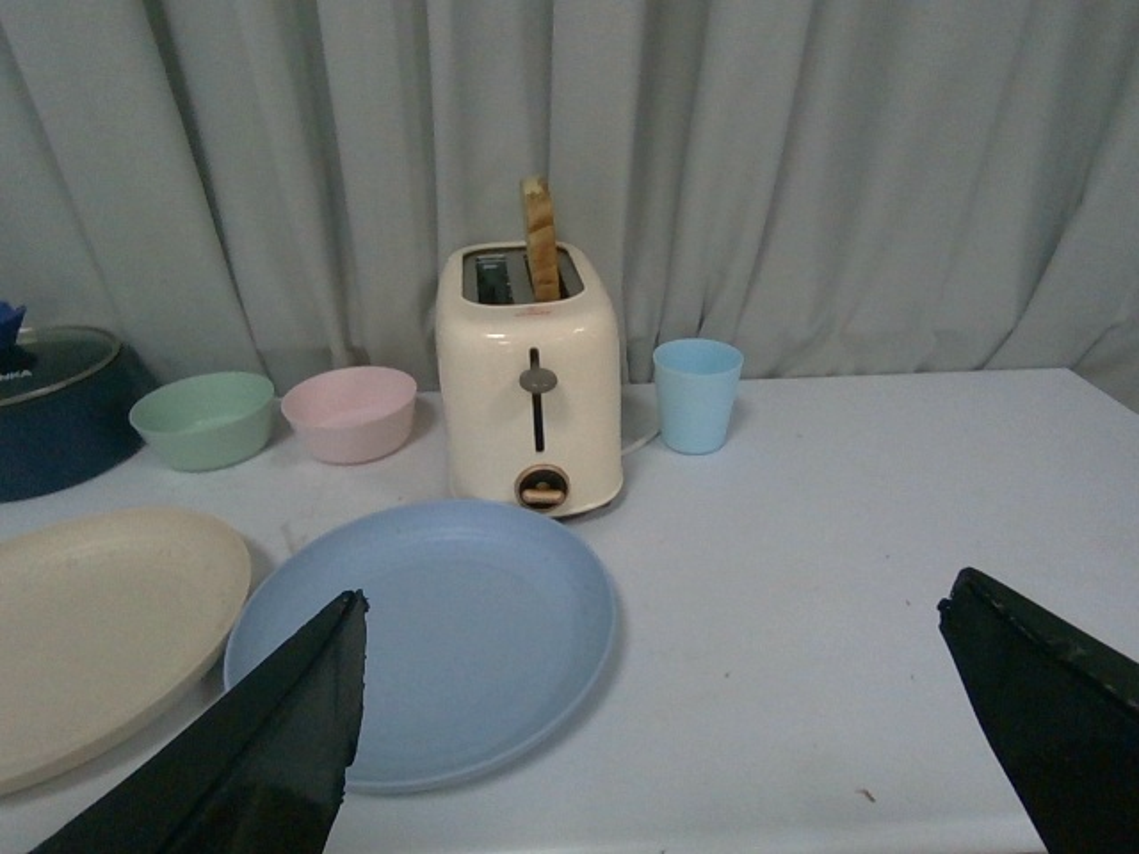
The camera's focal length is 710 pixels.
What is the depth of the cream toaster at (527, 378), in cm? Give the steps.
Real size ≈ 12.8 cm
Edges: (441, 380), (620, 377)
Apparent size = √((620 - 441)² + (380 - 377)²) = 179 px
Distance = focal length · real size / apparent size = 710 · 12.8 / 179 = 50.8 cm
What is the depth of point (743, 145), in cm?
60.2
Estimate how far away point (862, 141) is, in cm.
61.9
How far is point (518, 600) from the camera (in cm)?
47.2
